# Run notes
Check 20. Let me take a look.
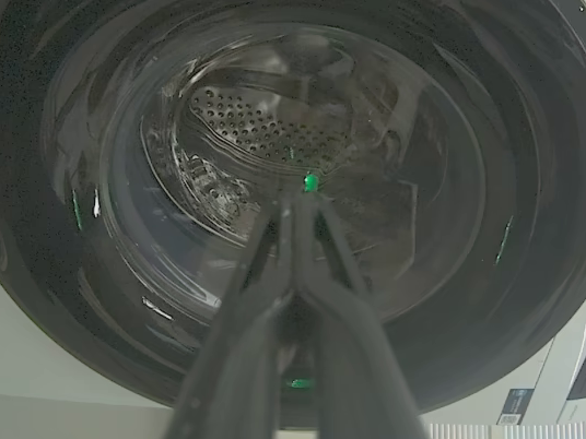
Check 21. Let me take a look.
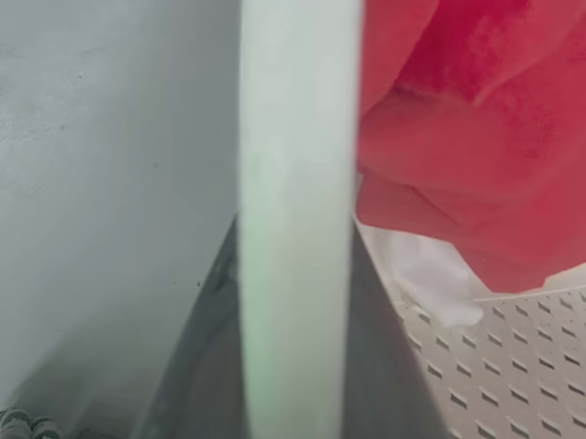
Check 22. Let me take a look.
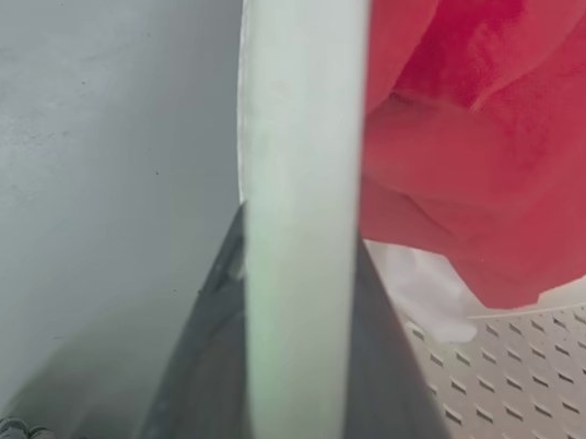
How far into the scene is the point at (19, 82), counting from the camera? 37.1 cm.
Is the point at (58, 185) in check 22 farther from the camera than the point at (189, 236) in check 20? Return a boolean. False
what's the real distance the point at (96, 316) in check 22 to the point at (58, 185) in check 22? 10.9 cm.
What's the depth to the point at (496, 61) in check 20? 33.9 cm.
